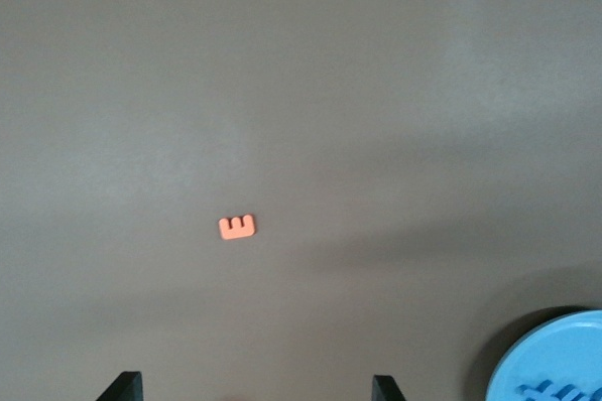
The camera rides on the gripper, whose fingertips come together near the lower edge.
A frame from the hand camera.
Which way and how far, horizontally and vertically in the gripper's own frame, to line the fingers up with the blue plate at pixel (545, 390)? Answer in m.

right 0.276; down 0.104

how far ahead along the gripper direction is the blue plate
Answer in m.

0.220

